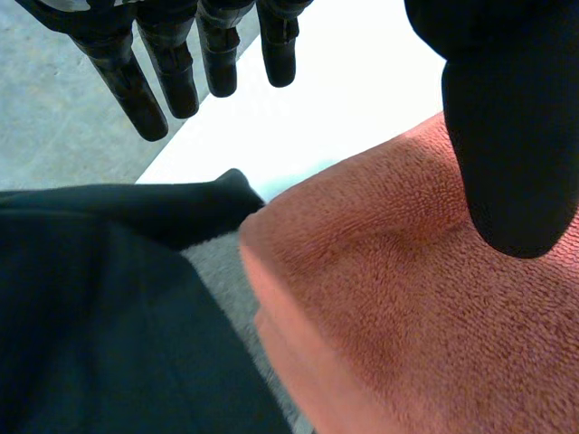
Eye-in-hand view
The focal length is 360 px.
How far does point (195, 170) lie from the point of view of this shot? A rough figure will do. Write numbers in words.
forty-four centimetres
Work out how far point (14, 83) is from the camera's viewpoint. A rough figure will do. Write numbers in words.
forty-three centimetres
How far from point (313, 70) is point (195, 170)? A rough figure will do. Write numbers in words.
nineteen centimetres
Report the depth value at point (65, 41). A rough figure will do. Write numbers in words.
forty-four centimetres
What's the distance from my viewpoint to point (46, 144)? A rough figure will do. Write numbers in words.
forty-seven centimetres
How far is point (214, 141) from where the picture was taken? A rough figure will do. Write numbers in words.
forty-five centimetres
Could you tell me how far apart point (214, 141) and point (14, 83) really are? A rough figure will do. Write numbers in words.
twenty-five centimetres
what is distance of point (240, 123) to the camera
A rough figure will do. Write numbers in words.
forty-three centimetres
